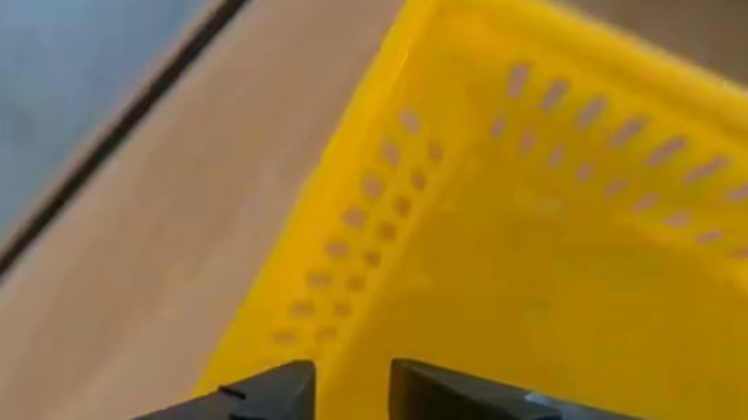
Seen from the wrist camera, the yellow basket at 577,224 is offset from the fingertips by 2.4 inches right.
Seen from the hand camera, aiming at the yellow basket at 577,224 calls for a shift up.
